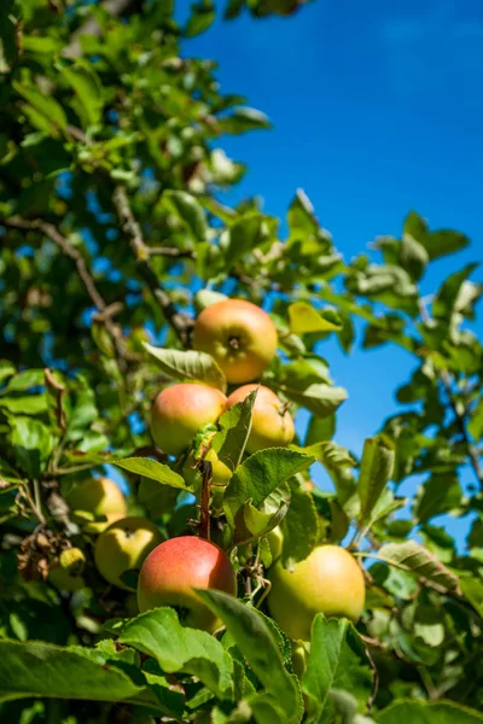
the surface at (x=296, y=613)/the apple at (x=184, y=578) farther from lens = surface at (x=296, y=613)
measured depth of the surface at (x=166, y=590) (centimeters) = 63
proximity winner the green leaf at (x=257, y=649) vs the surface at (x=170, y=550) = green leaf at (x=257, y=649)
the surface at (x=213, y=406) z-depth (centimeters) = 77
